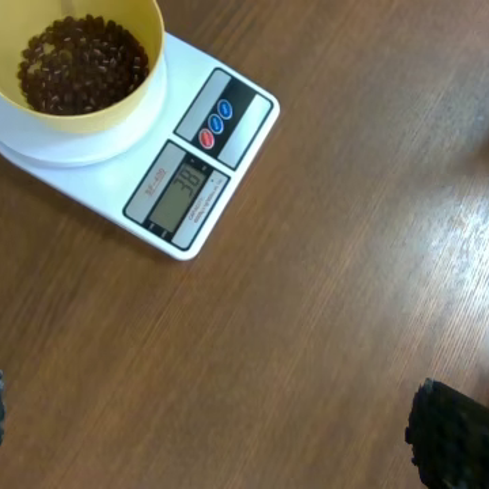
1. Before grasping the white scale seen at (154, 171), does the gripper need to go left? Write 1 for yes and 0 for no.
1
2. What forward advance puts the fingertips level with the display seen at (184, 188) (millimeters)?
about 244 millimeters
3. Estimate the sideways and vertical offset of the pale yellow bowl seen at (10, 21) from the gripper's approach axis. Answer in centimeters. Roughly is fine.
14 centimeters to the left, 8 centimeters up
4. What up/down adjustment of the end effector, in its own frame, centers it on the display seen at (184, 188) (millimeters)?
34 millimeters down
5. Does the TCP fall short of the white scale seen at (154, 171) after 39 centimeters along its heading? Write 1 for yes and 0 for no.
0
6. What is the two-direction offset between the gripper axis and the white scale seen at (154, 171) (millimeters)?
44 millimeters to the left, 23 millimeters down
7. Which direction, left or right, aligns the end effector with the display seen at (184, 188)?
left
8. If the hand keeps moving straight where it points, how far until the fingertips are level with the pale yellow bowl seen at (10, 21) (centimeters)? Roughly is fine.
about 26 centimeters
